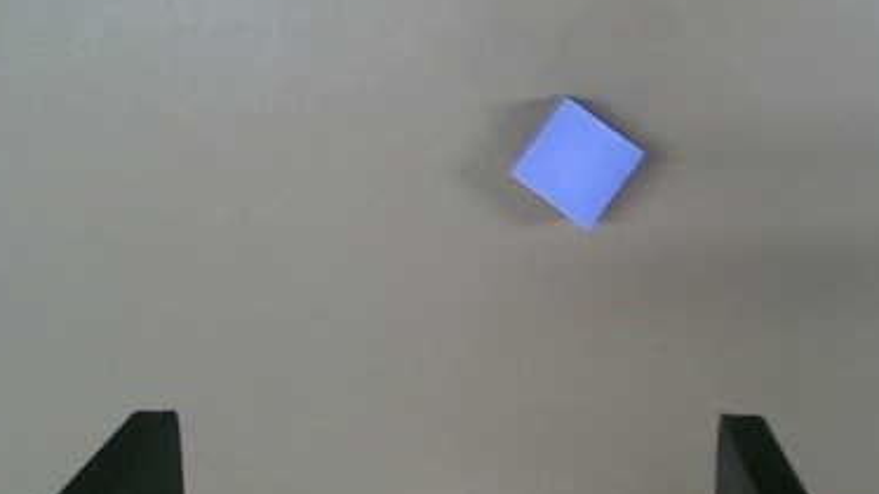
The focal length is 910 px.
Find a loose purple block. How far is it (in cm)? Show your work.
Position in the image: (574, 163)
Opposite edges: (535, 132), (620, 195)
Span in the image = √((620 − 535)² + (195 − 132)²) = 106 px
Actual span ≈ 6.6 cm
Depth = focal length × actual span ÷ span in the image = 910 × 6.6 ÷ 106 = 56.7 cm
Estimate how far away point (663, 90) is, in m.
0.62
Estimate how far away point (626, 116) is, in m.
0.62
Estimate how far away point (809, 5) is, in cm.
61.4
